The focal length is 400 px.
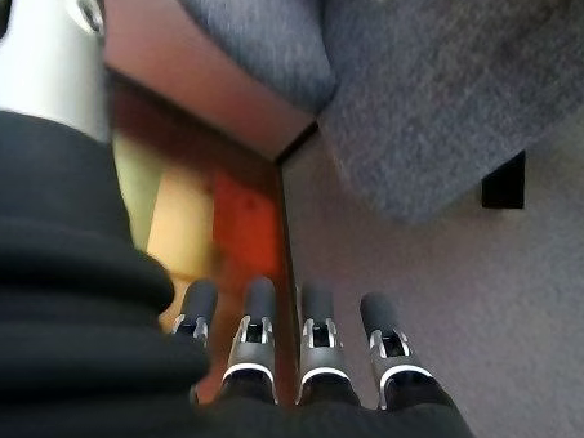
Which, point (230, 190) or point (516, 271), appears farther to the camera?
point (230, 190)

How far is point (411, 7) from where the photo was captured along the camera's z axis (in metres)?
0.566

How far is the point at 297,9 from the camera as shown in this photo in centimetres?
69.9

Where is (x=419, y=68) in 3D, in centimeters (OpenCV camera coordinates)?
(15.8, -18.9, 51.2)

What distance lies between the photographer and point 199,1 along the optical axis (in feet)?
2.010

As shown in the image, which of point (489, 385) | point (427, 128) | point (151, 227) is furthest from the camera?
point (151, 227)

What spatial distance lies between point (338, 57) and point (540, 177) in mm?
429

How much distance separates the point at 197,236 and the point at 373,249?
1.457ft

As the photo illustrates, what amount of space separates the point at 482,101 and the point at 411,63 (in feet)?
0.340

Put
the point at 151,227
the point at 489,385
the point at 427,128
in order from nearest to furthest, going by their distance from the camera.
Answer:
the point at 427,128 → the point at 489,385 → the point at 151,227

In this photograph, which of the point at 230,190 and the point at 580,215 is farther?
the point at 230,190

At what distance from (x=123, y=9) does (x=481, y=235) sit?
3.496 feet

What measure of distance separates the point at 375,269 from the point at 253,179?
55.6 centimetres

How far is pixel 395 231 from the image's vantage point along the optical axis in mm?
950

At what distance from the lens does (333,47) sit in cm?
69.7

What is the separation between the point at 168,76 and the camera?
122.7cm

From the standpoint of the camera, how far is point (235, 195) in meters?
1.216

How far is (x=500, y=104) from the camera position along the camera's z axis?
1.556ft

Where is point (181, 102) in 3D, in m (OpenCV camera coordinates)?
(-0.370, -0.385, 1.295)

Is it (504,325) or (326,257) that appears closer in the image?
(504,325)

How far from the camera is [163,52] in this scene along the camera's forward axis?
1.176 meters

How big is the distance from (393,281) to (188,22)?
899 millimetres

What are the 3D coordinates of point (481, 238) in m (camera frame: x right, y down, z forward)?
(0.357, 0.037, 0.795)
